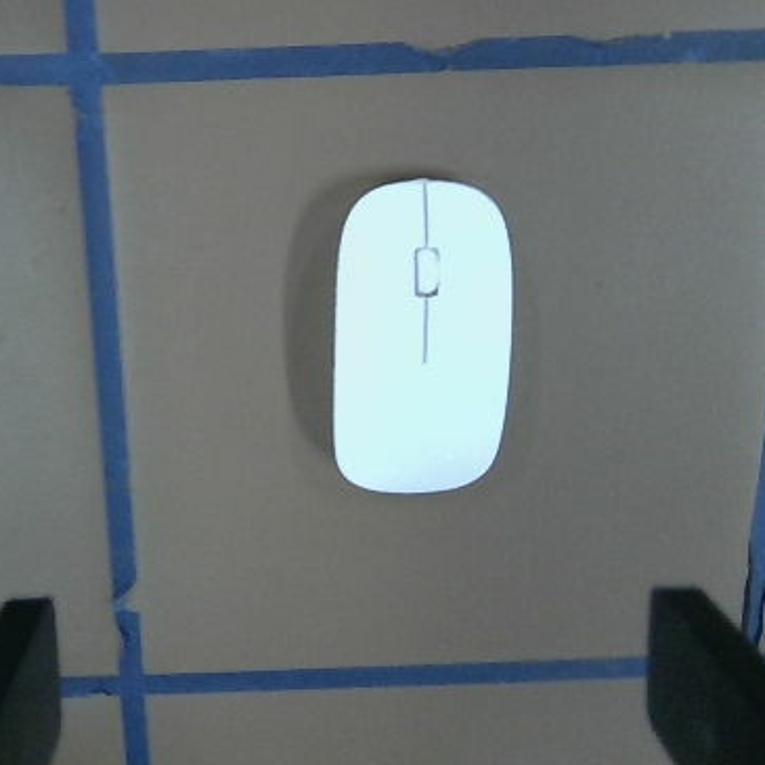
Input: Teleop here, how wide is the mouse at x=426, y=250 so I can set the jaws? Give it in meters.
Output: Roughly 0.059 m
